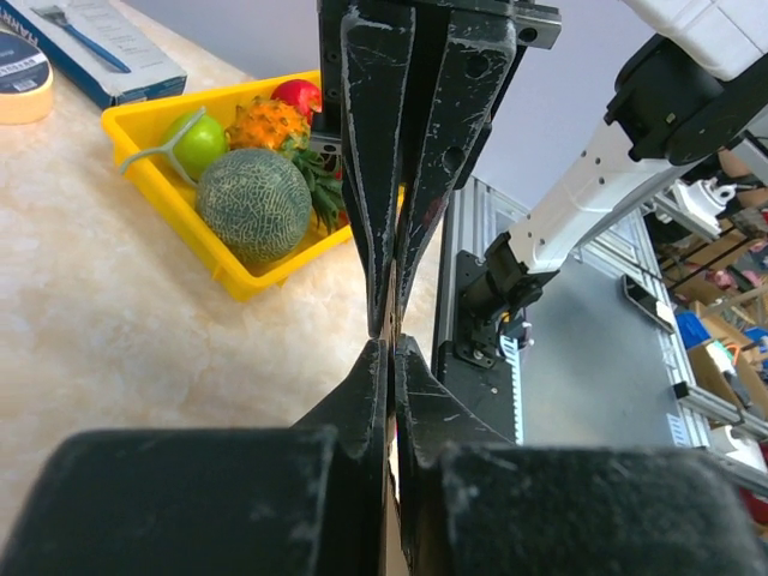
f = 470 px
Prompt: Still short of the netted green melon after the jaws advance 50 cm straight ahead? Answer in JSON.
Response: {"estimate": false}

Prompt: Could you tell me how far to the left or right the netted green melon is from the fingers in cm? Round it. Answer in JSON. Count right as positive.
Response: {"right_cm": -13}

